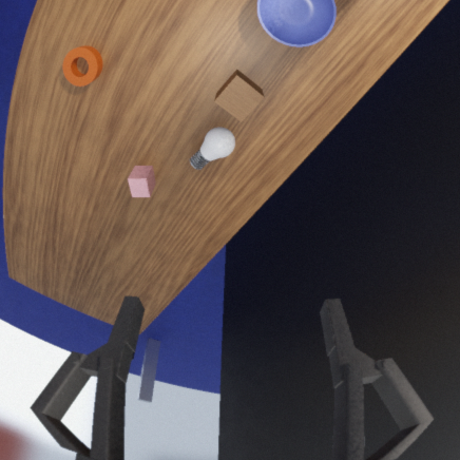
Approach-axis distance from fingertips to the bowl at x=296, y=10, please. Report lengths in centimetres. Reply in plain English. For the fingertips to be even with the bowl at x=296, y=10, the arm must advance 33.9 cm.
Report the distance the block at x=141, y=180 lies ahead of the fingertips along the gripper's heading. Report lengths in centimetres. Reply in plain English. Along where the gripper points, the separation between its tips and the block at x=141, y=180 is 29.6 cm.
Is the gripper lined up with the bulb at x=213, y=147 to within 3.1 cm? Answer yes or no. No
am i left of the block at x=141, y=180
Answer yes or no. No
